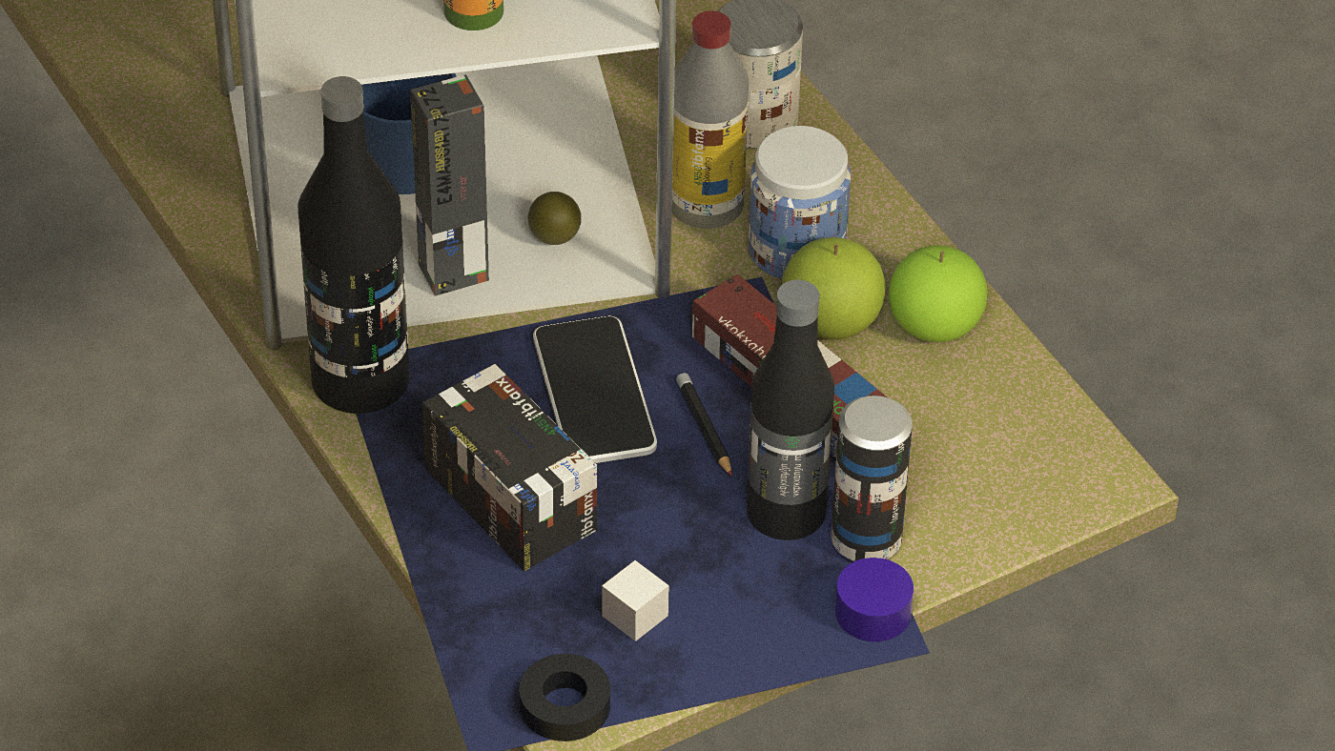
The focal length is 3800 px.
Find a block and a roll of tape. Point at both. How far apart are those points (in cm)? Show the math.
Block: pixel (635, 600), depth ≈ 275.5 cm
Roll of tape: pixel (564, 717), depth ≈ 270.1 cm
Gap across the image ≈ 9.4 cm
Depth gap = 275.5 - 270.1 = 5.4 cm
Distance = √(gap across the image² + depth gap²) = √(9.4² + 5.4²) = 10.8 cm
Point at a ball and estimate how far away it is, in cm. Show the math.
Pixel: (554, 218)
Edges: (528, 218), (581, 218)
Size in the image = 581 - 528 = 53 px
Actual size ≈ 4.2 cm
Depth = focal length × actual size / size in the image = 3800 × 4.2 / 53 = 301.1 cm
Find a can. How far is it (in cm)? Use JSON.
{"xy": [768, 62], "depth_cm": 306.2}
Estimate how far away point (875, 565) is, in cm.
278.8
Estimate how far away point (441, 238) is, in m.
2.963
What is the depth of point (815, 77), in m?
4.337
